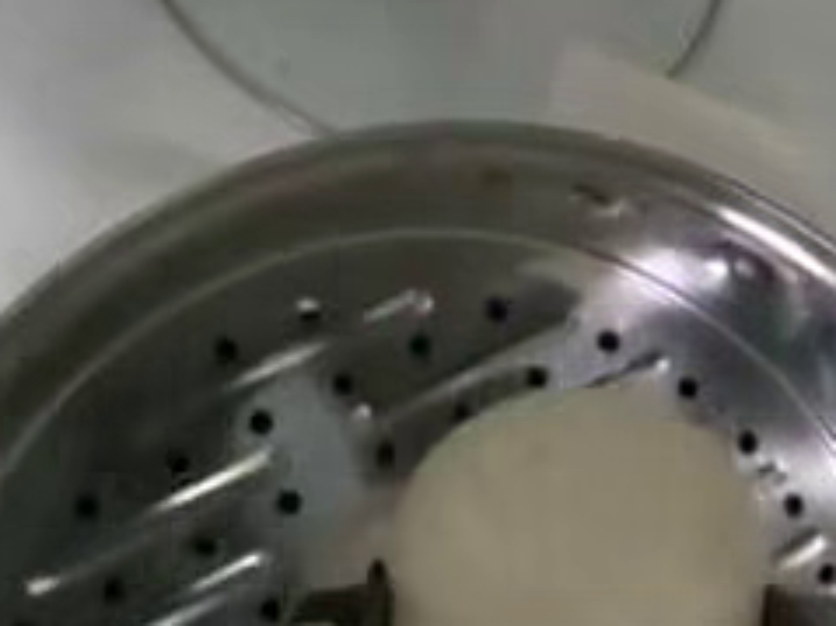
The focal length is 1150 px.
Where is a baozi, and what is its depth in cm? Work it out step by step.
Pixel: (557, 554)
Endpoints: (390, 566), (767, 543)
Apparent size = √((767 - 390)² + (566 - 543)²) = 378 px
Real size ≈ 7.6 cm
Distance from the camera = focal length · real size / apparent size = 1150 · 7.6 / 378 = 23.1 cm
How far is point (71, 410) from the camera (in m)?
0.293
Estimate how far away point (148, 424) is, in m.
0.309
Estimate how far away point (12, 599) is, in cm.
29.1
